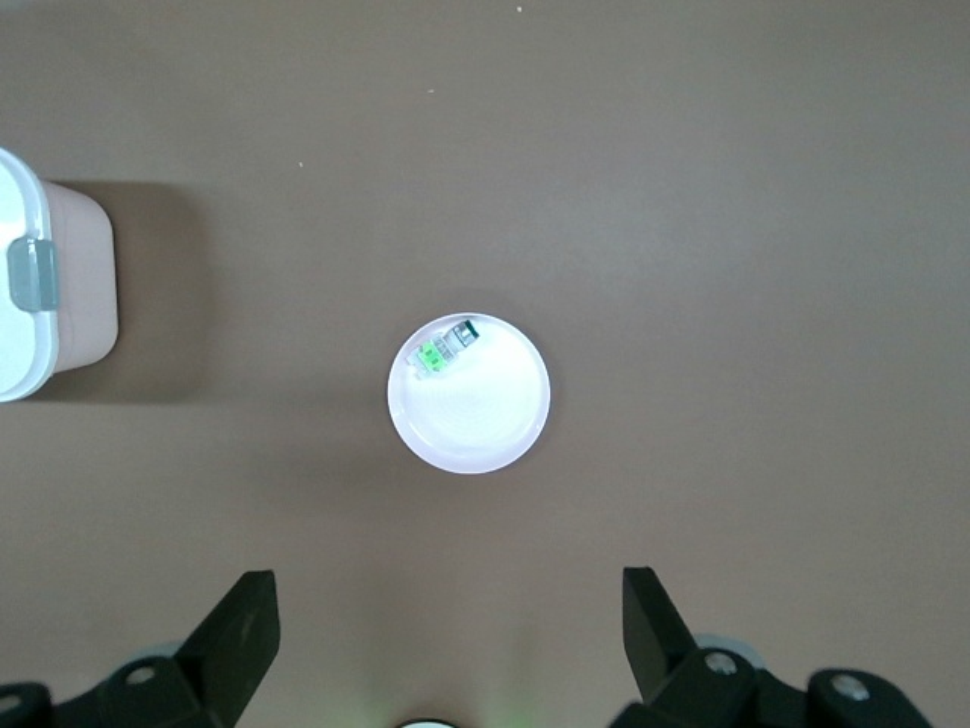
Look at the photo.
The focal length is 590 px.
Prompt: Tell me the width of the plate at (470, 417) in the real world. Report lengths in millimeters.
Response: 184

